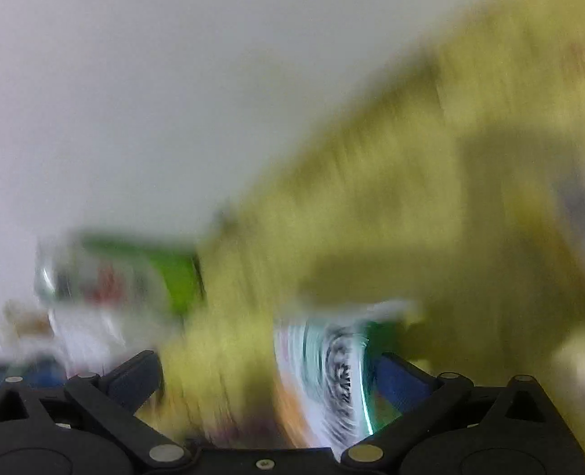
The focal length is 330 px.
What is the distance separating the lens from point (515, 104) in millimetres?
130

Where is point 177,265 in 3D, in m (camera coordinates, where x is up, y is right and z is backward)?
(-0.027, -0.116, -0.327)

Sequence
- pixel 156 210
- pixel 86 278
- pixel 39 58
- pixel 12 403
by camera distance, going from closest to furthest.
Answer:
pixel 12 403
pixel 39 58
pixel 86 278
pixel 156 210

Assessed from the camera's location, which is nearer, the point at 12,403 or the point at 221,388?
the point at 12,403

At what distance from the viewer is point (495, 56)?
0.138m

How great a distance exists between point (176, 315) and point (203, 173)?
6.55 inches

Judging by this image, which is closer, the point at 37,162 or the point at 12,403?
the point at 12,403

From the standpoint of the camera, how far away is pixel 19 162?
0.189 metres

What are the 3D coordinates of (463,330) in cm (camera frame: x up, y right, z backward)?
(-4.0, 7.9, -13.7)

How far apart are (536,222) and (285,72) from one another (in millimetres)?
167

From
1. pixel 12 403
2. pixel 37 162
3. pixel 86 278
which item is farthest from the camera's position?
pixel 86 278

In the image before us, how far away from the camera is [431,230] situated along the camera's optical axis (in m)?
0.160

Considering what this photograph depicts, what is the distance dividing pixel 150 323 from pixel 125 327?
1.13 inches

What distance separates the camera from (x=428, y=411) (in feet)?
0.222

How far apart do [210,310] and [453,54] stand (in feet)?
0.925

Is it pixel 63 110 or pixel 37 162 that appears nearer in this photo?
pixel 63 110

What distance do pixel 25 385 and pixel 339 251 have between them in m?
0.173

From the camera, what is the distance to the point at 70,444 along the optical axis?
0.046 meters

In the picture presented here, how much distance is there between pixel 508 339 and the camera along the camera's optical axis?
12.0 centimetres

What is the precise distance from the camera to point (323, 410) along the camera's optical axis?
126 millimetres

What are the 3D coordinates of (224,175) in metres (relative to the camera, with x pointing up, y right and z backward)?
(0.053, -0.056, -0.277)

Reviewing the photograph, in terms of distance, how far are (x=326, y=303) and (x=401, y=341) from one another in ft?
0.184

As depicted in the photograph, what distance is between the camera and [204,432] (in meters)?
0.282
